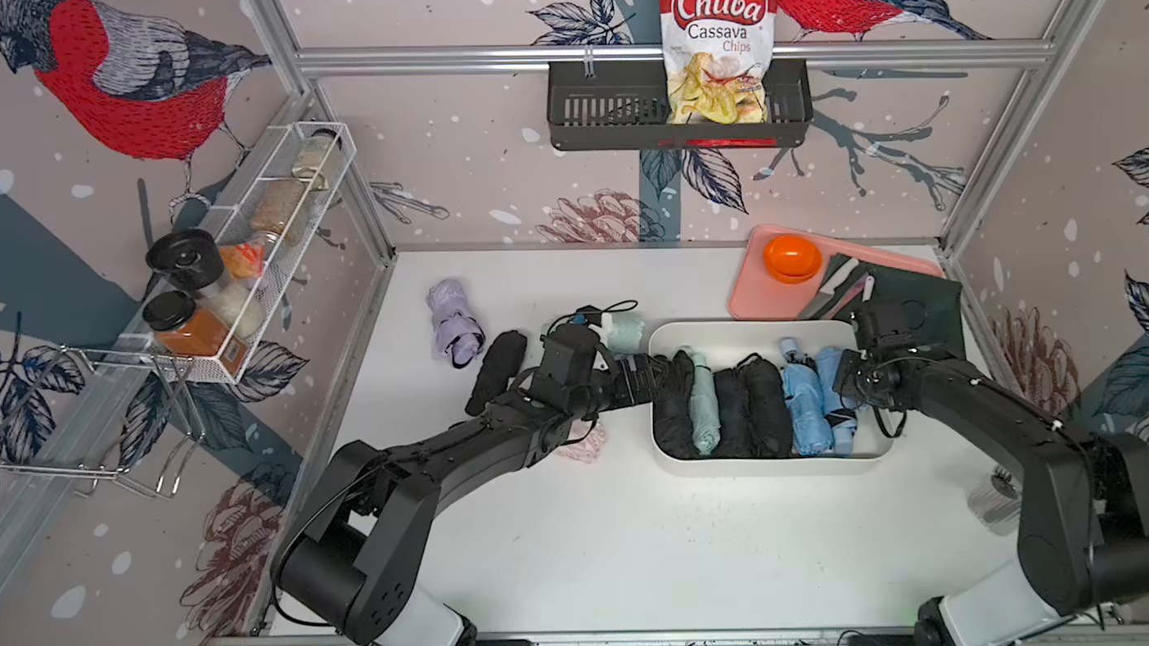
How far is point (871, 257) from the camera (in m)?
1.212
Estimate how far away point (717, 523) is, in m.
0.870
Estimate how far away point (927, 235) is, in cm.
126.6
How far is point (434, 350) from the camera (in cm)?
106.1
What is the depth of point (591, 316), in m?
0.831
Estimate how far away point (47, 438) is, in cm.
56.7
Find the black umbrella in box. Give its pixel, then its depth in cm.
(671, 406), 92.6 cm
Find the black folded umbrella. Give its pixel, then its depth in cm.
(739, 417), 92.4 cm
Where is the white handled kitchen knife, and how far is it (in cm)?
(817, 306), 111.6 cm
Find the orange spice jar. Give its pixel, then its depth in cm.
(181, 327), 60.4 cm
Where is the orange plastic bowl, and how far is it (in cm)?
(787, 260), 115.0 cm
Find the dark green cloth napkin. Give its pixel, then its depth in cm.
(933, 306), 110.5 cm
